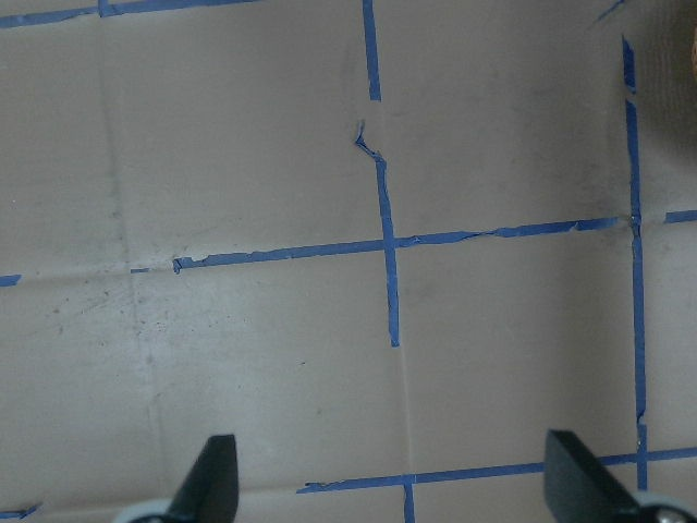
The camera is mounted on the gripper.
Let me know the depth of the spot at <89, 52>.
(a) 10cm
(b) 21cm
(c) 46cm

(c)

Let me know the depth of the spot at <73, 65>.
(a) 46cm
(b) 98cm
(c) 209cm

(a)

Let me know the depth of the spot at <246, 183>.
(a) 47cm
(b) 33cm

(a)

Let me know the depth of the spot at <263, 131>.
(a) 47cm
(b) 28cm
(c) 16cm
(d) 10cm

(a)

Let me know the depth of the spot at <127, 257>.
(a) 48cm
(b) 87cm
(c) 27cm

(a)

Let me know the depth of the spot at <2, 382>.
(a) 85cm
(b) 17cm
(c) 50cm
(d) 29cm

(c)

How much is the distance from the spot at <2, 382> to the spot at <552, 208>?
(a) 56cm
(b) 142cm
(c) 90cm

(a)

So is the spot at <552, 208> further from the camera than 30cm, would you say?
(a) Yes
(b) No

(a)

